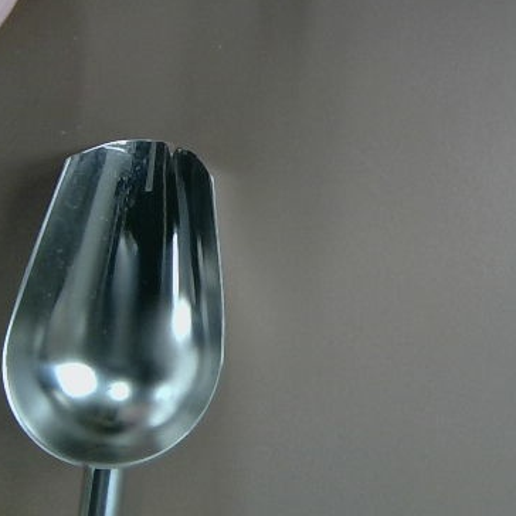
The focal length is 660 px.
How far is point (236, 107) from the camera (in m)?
0.327
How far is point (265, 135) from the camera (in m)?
0.328
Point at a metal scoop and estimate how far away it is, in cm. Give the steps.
Pixel: (114, 346)
Opposite edges: (79, 463), (176, 149)
Apparent size = √((176 − 79)² + (463 − 149)²) = 329 px
Physical size ≈ 14.6 cm
Depth = focal length × physical size ÷ apparent size = 660 × 14.6 ÷ 329 = 29.3 cm
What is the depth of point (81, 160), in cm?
30.6
